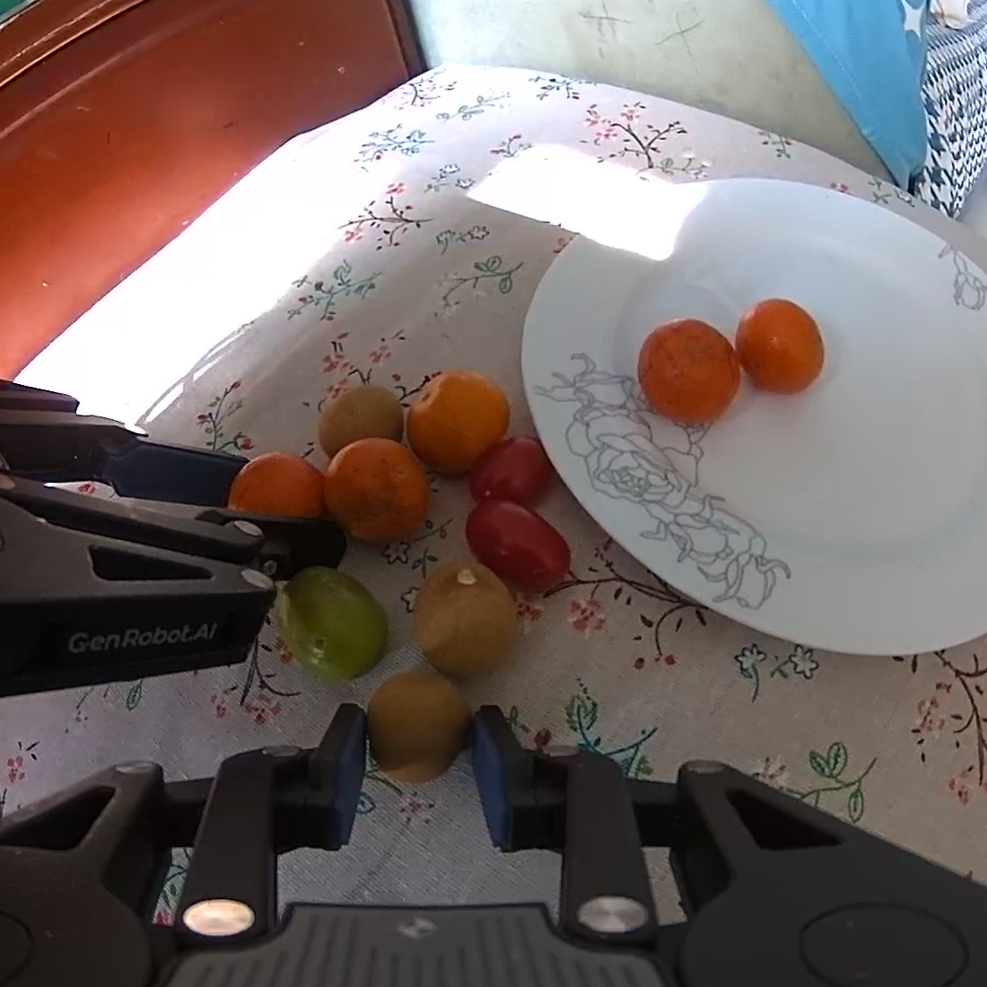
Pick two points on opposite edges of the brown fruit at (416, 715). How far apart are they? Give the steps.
Actual size ≈ 2.4 cm
Endpoints: (405, 781), (425, 671)
Apparent size = √((425 − 405)² + (781 − 671)²) = 112 px
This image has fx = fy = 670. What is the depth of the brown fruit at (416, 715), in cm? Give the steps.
Distance from the camera = focal length × actual size / apparent size = 670 × 2.4 / 112 = 14.4 cm
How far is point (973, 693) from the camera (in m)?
0.14
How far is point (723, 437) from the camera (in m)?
0.19
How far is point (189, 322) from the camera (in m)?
0.29
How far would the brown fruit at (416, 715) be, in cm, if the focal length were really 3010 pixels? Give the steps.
Distance from the camera = focal length × actual size / apparent size = 3010 × 2.4 / 112 = 64.5 cm
